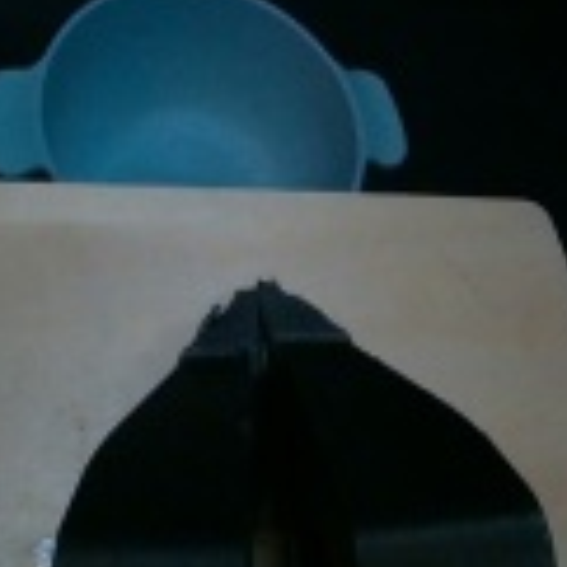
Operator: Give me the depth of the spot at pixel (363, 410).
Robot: 3.8 in
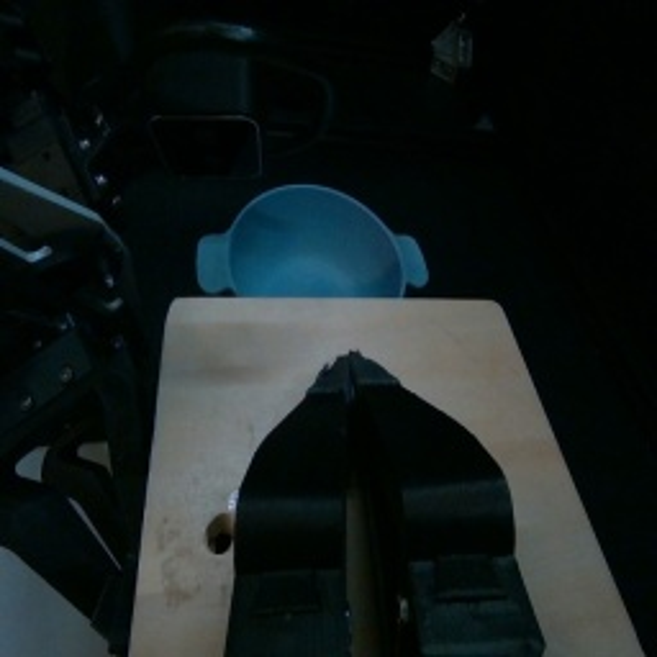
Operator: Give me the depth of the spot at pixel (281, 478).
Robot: 3.0 in
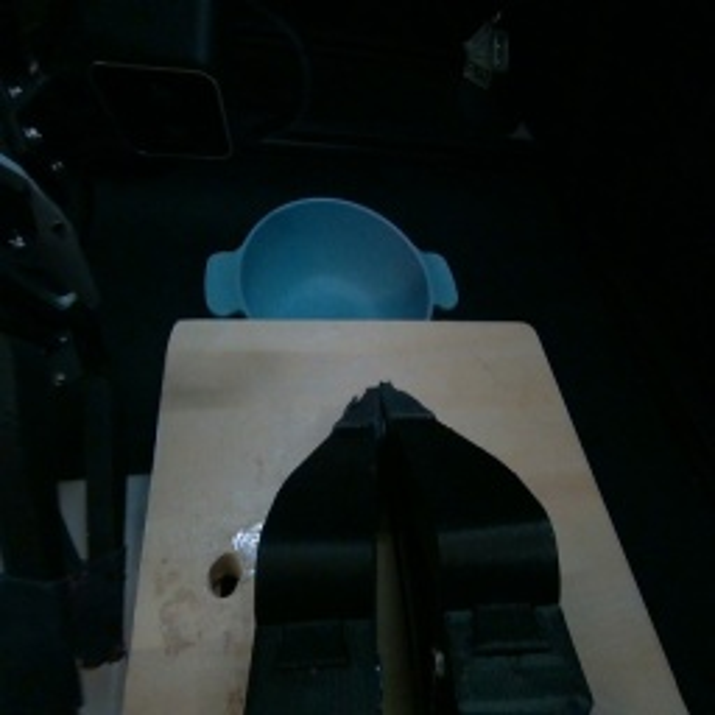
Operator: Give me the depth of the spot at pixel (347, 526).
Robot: 3.0 in
